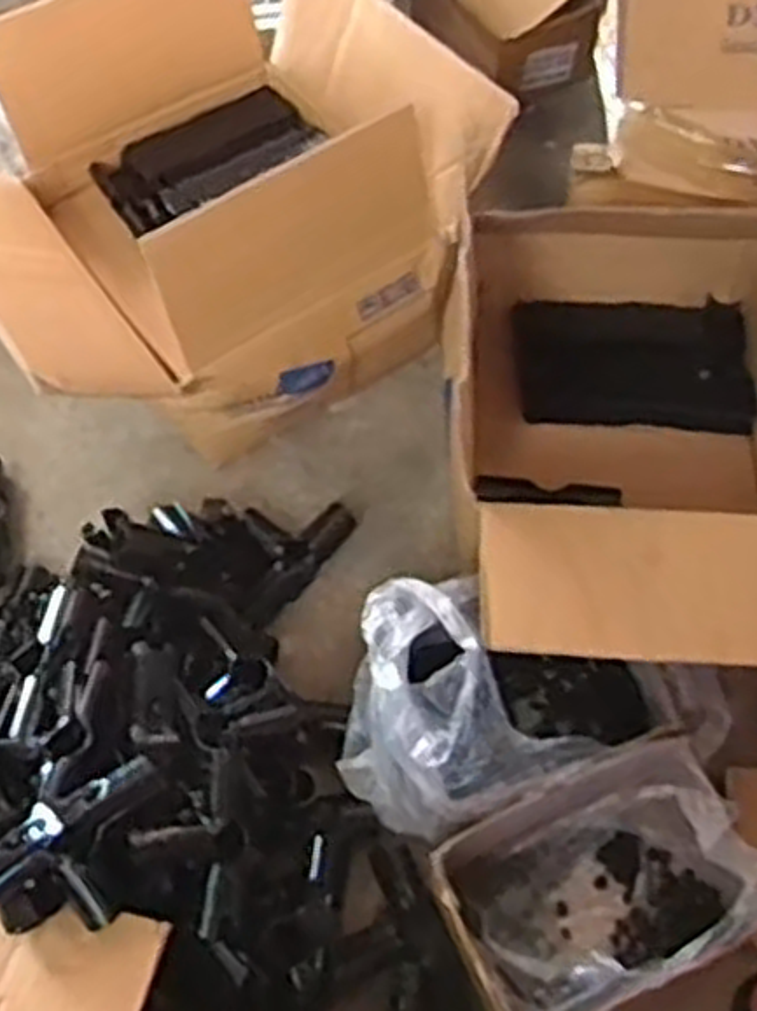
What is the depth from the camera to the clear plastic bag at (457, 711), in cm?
86.5
